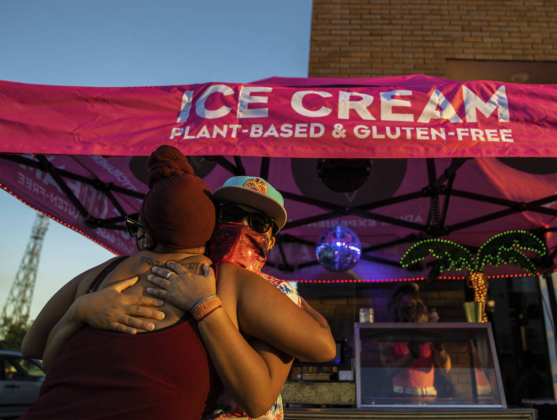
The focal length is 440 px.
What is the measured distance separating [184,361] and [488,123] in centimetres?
242

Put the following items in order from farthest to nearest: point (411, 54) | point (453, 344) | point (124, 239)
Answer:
point (411, 54) → point (124, 239) → point (453, 344)

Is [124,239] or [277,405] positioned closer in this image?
[277,405]

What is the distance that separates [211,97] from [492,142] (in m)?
1.85

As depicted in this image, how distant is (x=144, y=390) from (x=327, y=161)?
3052 mm

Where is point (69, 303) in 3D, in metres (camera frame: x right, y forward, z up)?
(-0.78, 1.62, -0.35)

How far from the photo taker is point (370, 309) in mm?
5297

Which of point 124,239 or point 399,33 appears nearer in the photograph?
point 124,239

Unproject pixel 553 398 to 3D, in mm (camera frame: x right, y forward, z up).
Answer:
(4245, 6754, -2909)

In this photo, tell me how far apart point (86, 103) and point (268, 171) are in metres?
2.14

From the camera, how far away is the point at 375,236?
6473 millimetres

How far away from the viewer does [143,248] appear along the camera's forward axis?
1642mm

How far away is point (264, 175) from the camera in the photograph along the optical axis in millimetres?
4559

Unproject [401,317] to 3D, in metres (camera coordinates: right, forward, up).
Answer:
(1.52, 5.41, -1.33)

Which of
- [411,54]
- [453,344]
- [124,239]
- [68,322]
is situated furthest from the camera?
[411,54]

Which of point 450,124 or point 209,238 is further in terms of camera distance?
point 450,124

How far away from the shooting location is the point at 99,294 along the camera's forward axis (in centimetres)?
140

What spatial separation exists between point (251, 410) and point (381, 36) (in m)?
7.26

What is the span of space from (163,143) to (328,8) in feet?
19.2

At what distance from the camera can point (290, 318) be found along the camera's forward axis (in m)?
1.44

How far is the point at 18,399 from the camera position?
7.70 metres

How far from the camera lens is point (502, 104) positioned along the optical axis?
2.87m

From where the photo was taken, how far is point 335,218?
19.8ft
